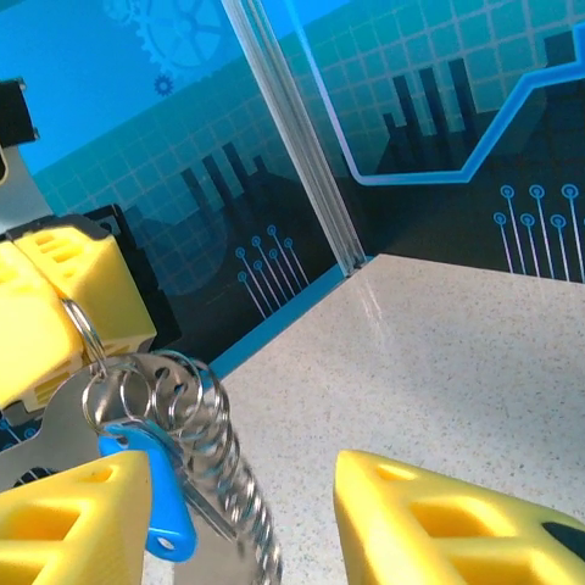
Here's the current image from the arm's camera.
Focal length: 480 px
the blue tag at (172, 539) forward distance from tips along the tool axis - 2.1 cm.
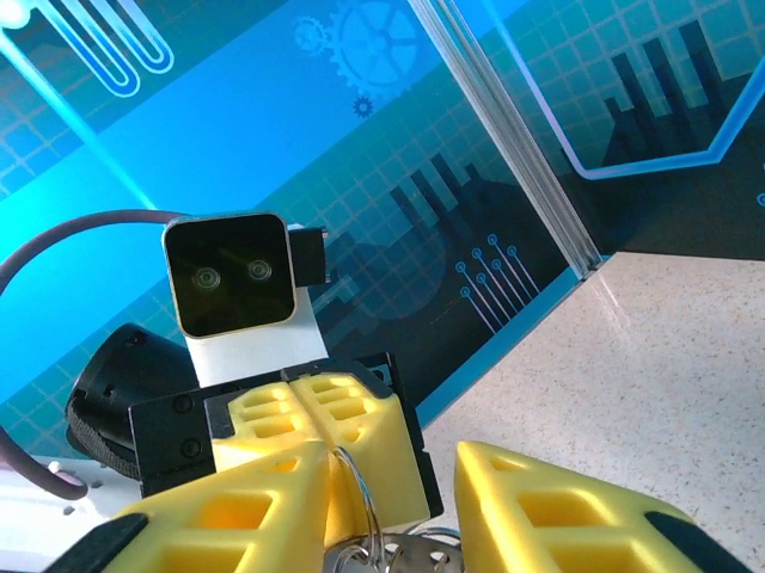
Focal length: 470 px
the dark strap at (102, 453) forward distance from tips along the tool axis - 10.2 cm.
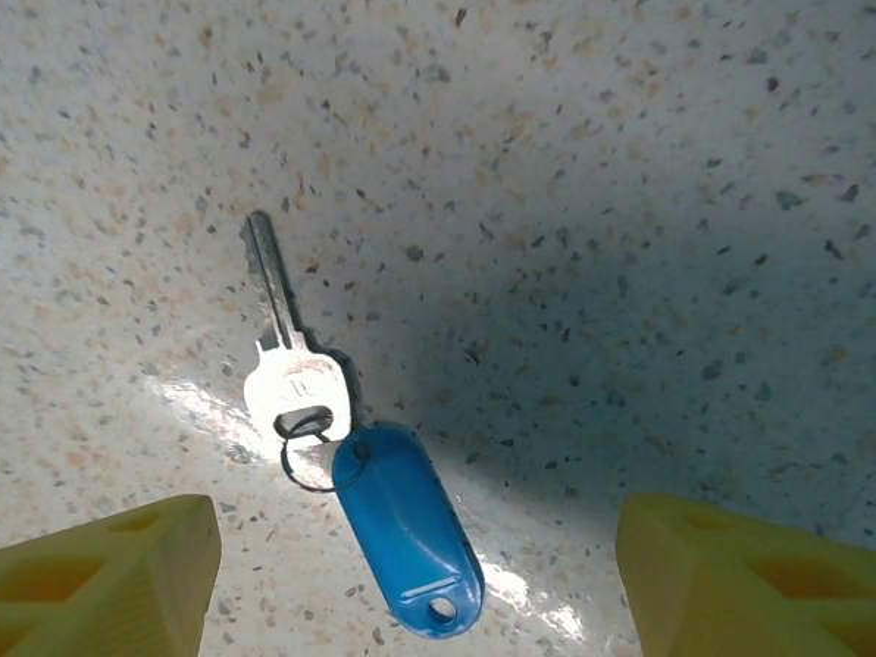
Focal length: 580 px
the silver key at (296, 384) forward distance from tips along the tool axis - 3.9 cm.
